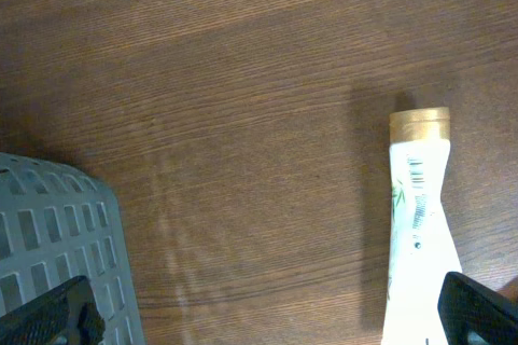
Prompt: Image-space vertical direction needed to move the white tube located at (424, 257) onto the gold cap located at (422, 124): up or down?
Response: up

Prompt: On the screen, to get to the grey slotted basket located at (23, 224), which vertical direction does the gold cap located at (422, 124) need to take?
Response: down

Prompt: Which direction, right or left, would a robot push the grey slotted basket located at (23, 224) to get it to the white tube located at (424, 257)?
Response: right

